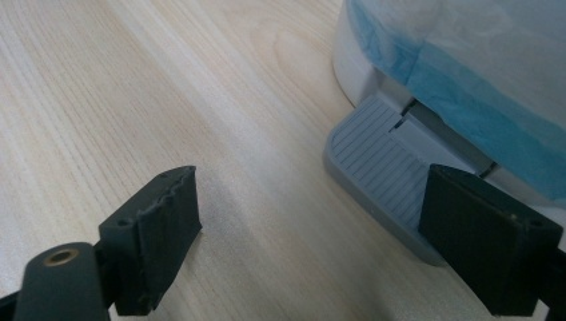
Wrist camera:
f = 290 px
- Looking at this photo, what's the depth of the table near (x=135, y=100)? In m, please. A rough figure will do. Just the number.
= 0.13
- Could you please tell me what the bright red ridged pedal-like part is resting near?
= The ridged pedal-like part is actually grey, not red, and it is next to a white object with a plastic liner.
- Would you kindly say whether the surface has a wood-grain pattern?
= Yes, the surface has a light wood-grain pattern.
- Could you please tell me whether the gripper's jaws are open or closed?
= Open, with a gap between them.
